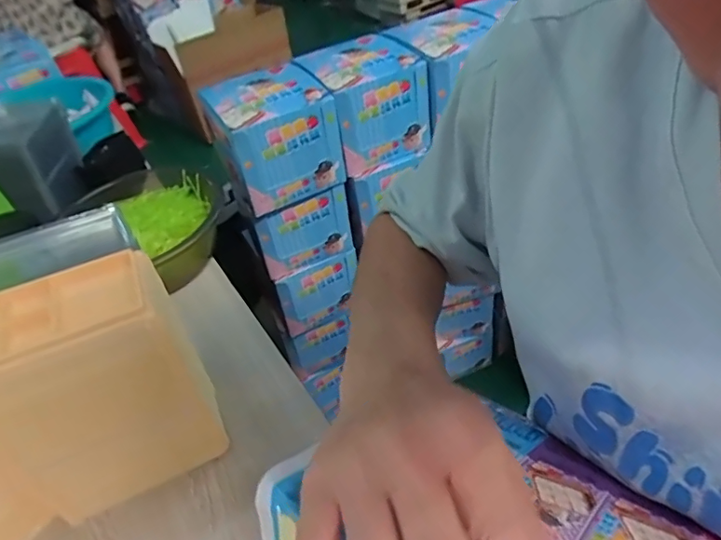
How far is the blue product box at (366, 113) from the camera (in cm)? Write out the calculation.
Edge pixels: (350, 39), (400, 156)
Actual size ≈ 19.1 cm
Apparent size = √((400 − 350)² + (156 − 39)²) = 127 px
Focal length ≈ 520 px
Depth = focal length × actual size / apparent size = 520 × 19.1 / 127 = 78.2 cm
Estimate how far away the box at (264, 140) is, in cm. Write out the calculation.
Edge pixels: (254, 70), (304, 199)
Actual size ≈ 19.6 cm
Apparent size = √((304 − 254)² + (199 − 70)²) = 138 px
Depth = focal length × actual size / apparent size = 520 × 19.6 / 138 = 73.9 cm
